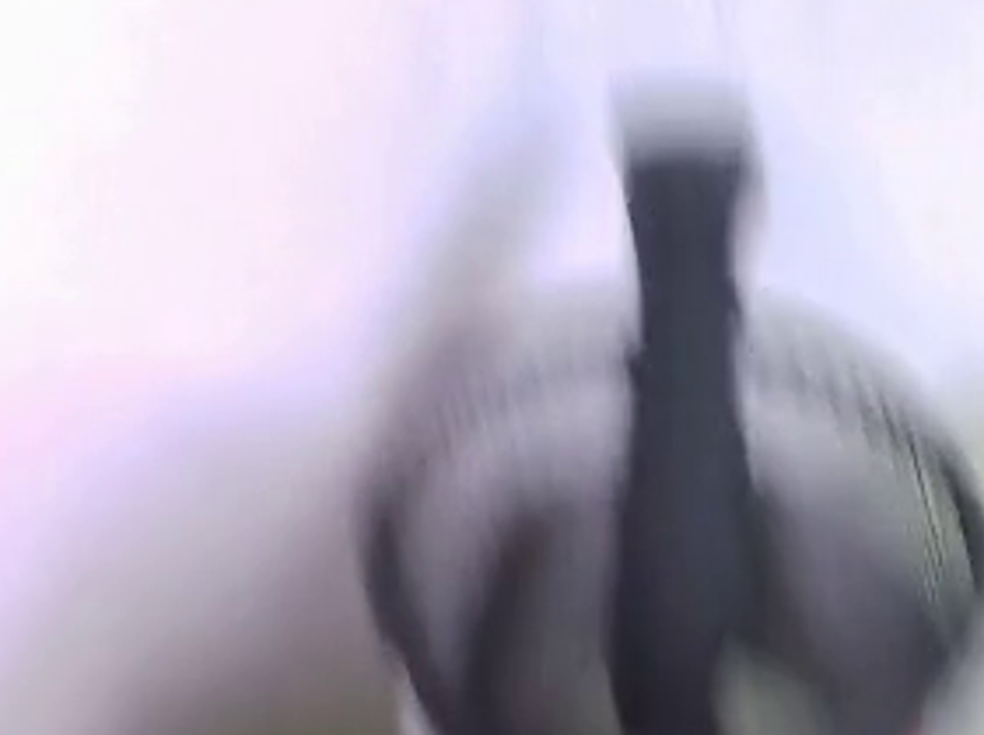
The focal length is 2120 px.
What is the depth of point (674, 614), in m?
0.313
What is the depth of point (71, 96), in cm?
30.0
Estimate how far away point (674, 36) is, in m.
0.348
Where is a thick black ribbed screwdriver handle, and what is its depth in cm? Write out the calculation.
Location: (688, 495)
Edges: (629, 470), (752, 473)
Apparent size = √((752 − 629)² + (473 − 470)²) = 123 px
Actual size ≈ 1.9 cm
Distance from the camera = focal length × actual size ÷ apparent size = 2120 × 1.9 ÷ 123 = 32.7 cm
